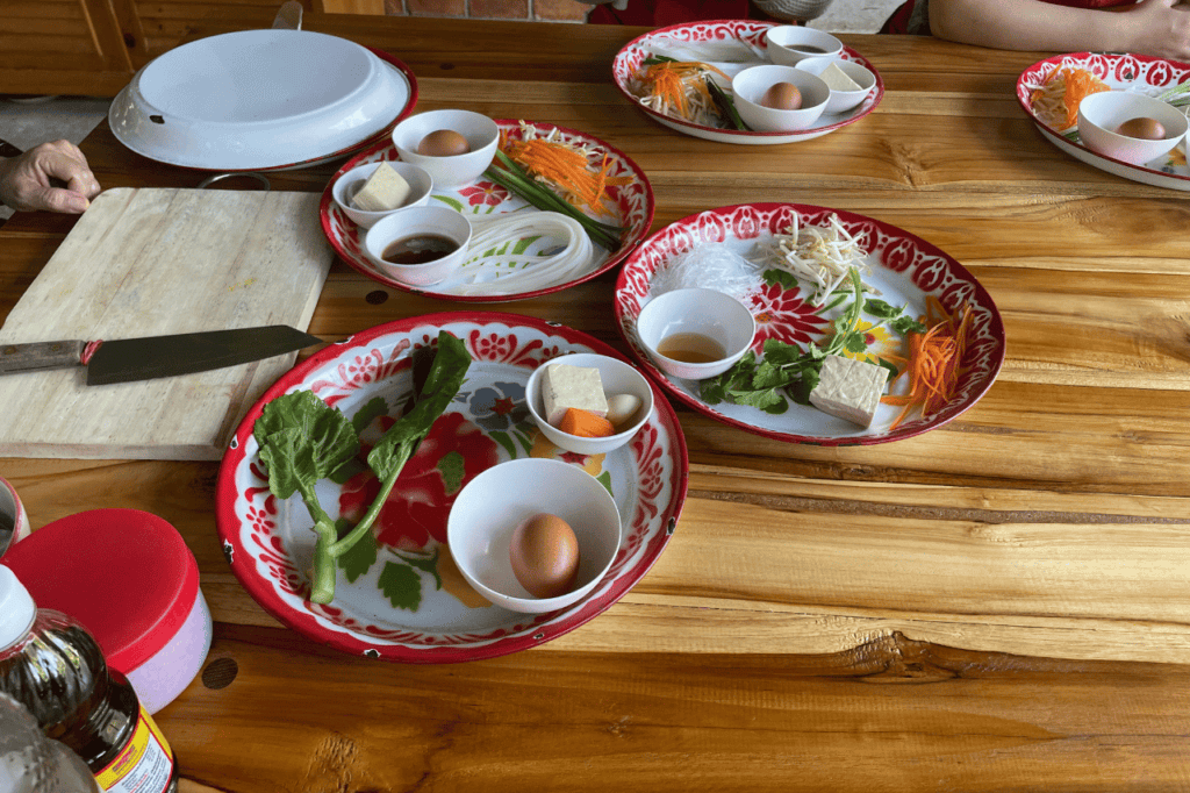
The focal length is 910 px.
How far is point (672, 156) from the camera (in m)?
0.963
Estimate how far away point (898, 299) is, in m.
0.794
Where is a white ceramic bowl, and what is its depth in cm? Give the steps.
Pixel: (518, 504)
Edge pixels: (446, 541), (618, 512)
Span in the image = sqrt((618 - 446)^2 + (541 - 512)^2) = 174 px
Real span ≈ 11.1 cm
Distance = focal length * real span / span in the image = 910 * 11.1 / 174 = 58.1 cm
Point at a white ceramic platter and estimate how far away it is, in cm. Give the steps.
Pixel: (428, 487)
Edge pixels: (224, 551), (681, 430)
Span in the image = sqrt((681 - 224)^2 + (551 - 430)^2) = 473 px
Real span ≈ 31.4 cm
Distance = focal length * real span / span in the image = 910 * 31.4 / 473 = 60.4 cm
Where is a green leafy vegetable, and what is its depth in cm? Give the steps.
Pixel: (334, 445)
Edge pixels: (309, 598), (441, 331)
Span in the image = sqrt((441 - 309)^2 + (598 - 331)^2) = 298 px
Real span ≈ 19.9 cm
Distance = focal length * real span / span in the image = 910 * 19.9 / 298 = 60.8 cm
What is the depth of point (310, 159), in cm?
87.8
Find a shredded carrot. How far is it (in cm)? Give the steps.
Pixel: (566, 170)
Edge pixels: (506, 141), (629, 184)
Span in the image = sqrt((629 - 506)^2 + (184 - 141)^2) = 130 px
Real span ≈ 12.8 cm
Distance = focal length * real span / span in the image = 910 * 12.8 / 130 = 89.6 cm
